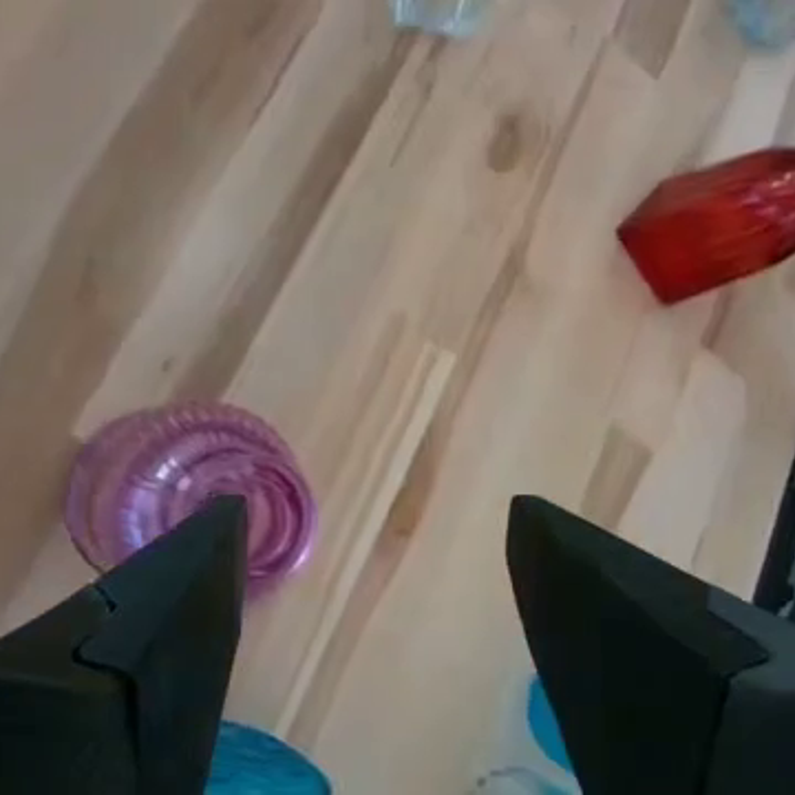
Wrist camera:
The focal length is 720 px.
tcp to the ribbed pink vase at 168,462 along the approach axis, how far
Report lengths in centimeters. 9.6 centimeters
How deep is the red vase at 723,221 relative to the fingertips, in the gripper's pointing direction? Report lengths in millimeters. 252 millimeters
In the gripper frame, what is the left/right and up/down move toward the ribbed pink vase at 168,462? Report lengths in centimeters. left 5.6 centimeters and down 3.3 centimeters
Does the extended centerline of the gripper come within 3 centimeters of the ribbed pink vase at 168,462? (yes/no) no
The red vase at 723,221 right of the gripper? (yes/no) yes
